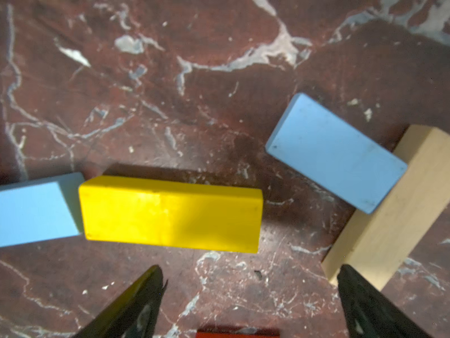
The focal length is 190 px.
Q: Ignoring left-right and up-down, how far ahead of the fingers along the approach axis is the light-blue block at (312, 141)?
A: about 1.9 cm
Q: By how much, and which way, is the light-blue block at (312, 141) off to the side of the gripper?
A: right 2.8 cm
